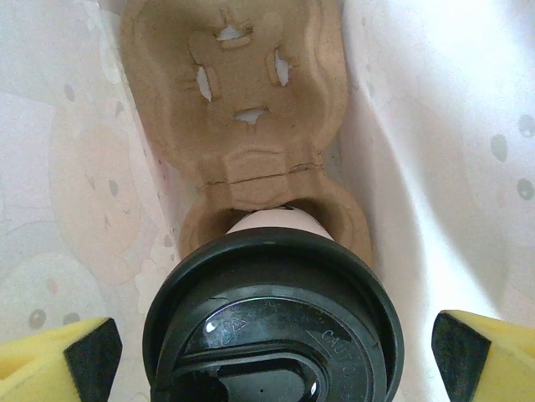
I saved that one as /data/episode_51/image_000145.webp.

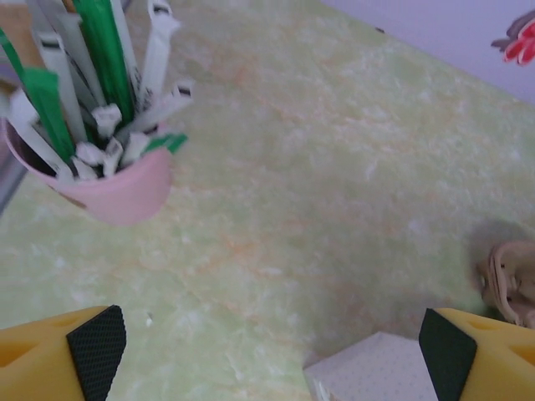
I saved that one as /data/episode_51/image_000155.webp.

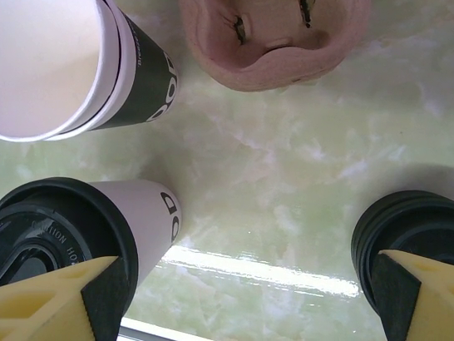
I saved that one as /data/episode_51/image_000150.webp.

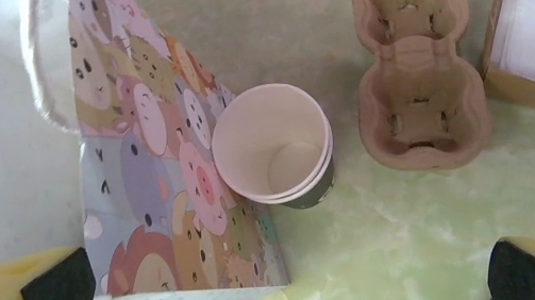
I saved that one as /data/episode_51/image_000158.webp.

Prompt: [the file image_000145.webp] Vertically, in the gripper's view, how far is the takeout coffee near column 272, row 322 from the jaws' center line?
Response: up by 0.2 in

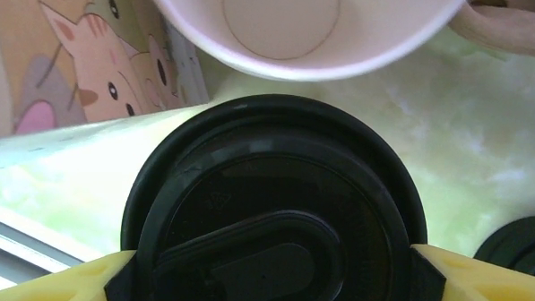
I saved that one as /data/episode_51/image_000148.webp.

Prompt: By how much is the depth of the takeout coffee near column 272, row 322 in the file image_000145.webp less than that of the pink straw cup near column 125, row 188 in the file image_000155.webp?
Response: 6.5 in

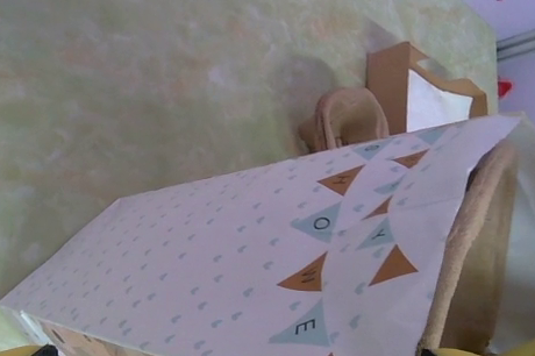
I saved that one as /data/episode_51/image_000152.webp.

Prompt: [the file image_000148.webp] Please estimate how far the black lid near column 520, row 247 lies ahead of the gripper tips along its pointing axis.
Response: about 3.2 in

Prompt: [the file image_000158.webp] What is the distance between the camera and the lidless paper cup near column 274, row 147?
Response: about 15.7 in

